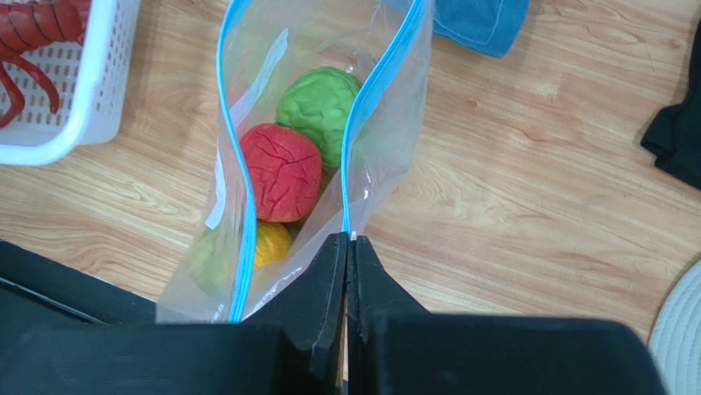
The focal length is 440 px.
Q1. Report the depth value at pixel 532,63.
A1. 389 millimeters

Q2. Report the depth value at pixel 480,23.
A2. 340 millimeters

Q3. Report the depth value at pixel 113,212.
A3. 396 millimeters

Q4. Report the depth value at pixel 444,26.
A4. 345 millimeters

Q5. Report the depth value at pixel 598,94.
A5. 383 millimeters

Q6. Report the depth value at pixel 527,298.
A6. 370 millimeters

